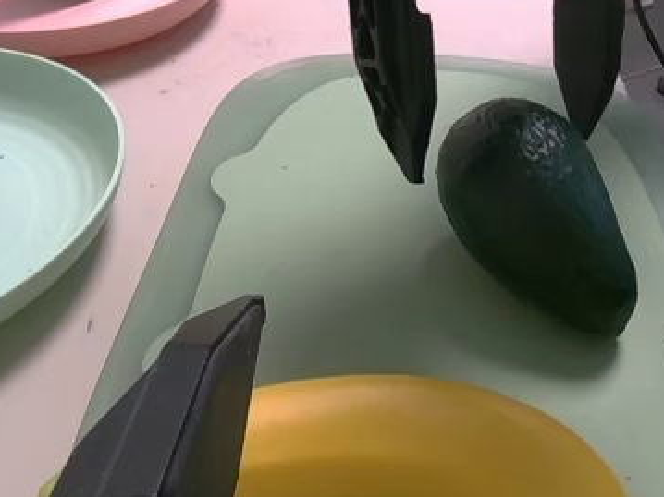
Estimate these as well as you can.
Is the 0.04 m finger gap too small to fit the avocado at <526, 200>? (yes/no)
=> yes
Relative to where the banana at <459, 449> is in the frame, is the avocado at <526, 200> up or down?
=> up
